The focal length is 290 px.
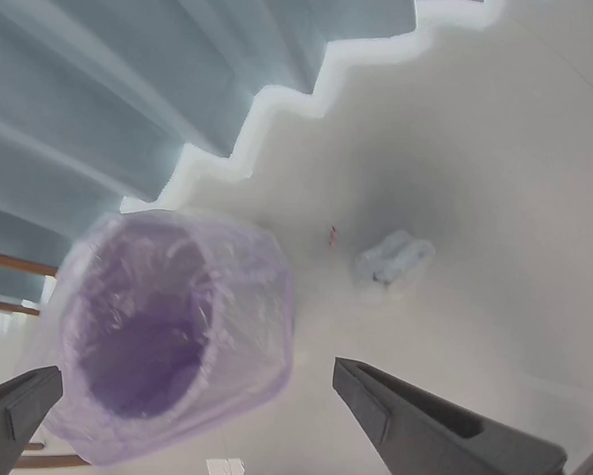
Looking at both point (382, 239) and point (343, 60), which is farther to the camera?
point (343, 60)

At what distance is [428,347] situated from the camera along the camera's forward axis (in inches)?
14.61

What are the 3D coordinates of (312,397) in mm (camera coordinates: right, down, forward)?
(32, 225, 400)

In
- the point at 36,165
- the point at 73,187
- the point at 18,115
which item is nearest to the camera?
the point at 18,115

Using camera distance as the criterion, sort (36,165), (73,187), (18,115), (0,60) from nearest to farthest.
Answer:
(0,60) < (18,115) < (36,165) < (73,187)

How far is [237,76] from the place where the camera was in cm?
50.6

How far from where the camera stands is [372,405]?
0.269 feet

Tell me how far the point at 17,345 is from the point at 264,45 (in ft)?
4.109

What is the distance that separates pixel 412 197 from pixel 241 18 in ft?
1.214

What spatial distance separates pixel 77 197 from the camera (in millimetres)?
522

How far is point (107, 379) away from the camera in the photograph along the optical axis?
256 millimetres

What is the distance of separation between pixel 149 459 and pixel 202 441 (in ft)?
0.366

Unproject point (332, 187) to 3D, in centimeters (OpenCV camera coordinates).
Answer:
(6.1, -8.2, 49.8)

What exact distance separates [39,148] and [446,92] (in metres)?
0.680

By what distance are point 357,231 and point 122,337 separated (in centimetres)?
36.0

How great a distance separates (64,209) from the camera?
50.7 centimetres

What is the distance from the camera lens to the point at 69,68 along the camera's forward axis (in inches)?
13.02

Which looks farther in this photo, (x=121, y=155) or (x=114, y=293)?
(x=121, y=155)

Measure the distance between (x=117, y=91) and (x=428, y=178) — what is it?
0.530 metres

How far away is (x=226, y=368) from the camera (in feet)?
0.729

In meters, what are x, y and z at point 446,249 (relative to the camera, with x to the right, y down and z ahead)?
(0.203, 0.017, 0.398)

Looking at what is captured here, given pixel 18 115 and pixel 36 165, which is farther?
pixel 36 165

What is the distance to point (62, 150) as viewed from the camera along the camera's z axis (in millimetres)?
375
